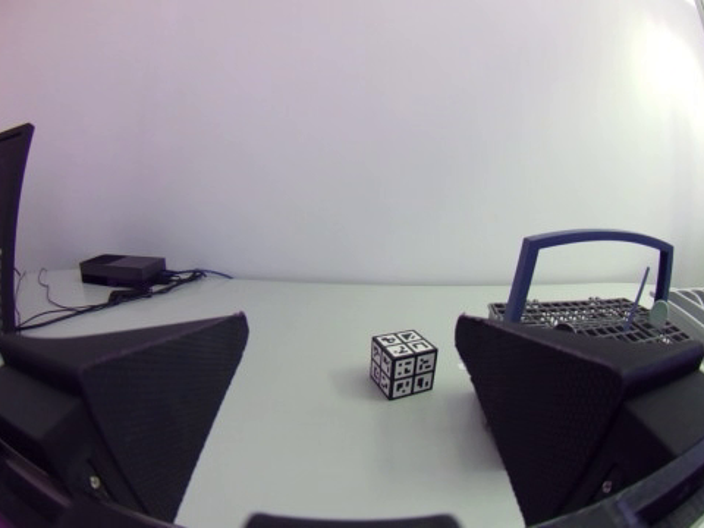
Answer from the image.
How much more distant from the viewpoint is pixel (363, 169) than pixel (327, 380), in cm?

34.0

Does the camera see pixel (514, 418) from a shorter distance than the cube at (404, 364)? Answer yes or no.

yes

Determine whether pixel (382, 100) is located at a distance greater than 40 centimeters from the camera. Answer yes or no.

yes

